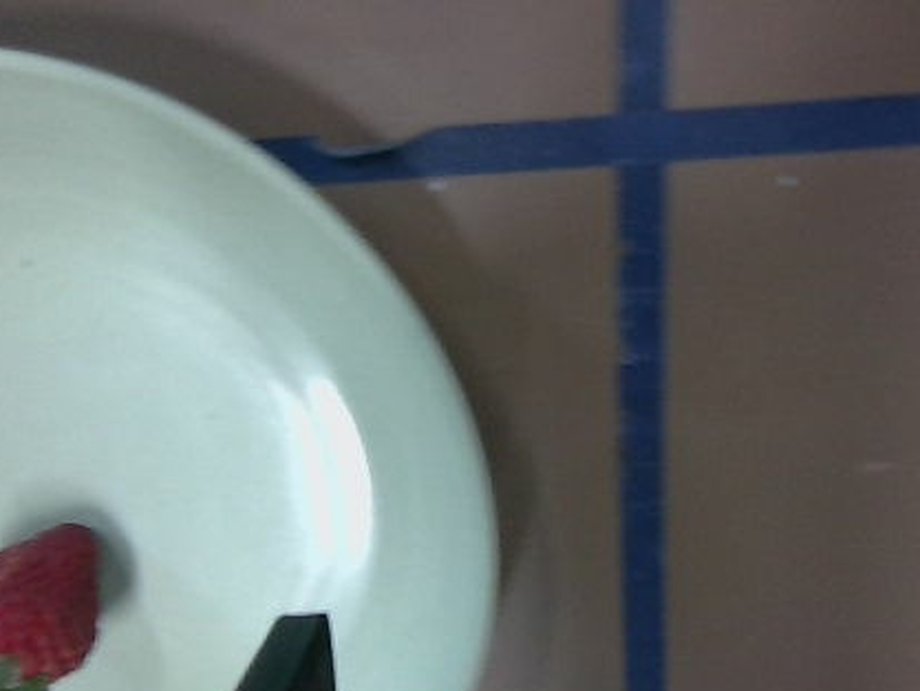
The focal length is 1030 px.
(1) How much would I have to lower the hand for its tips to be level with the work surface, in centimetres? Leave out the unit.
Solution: 7
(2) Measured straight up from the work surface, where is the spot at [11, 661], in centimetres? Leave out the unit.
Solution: 3
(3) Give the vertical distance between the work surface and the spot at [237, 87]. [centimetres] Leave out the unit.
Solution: 0
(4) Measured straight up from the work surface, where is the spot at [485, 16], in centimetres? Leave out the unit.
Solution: 0
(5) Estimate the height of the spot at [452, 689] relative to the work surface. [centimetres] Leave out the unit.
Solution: 2
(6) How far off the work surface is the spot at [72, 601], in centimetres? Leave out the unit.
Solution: 2
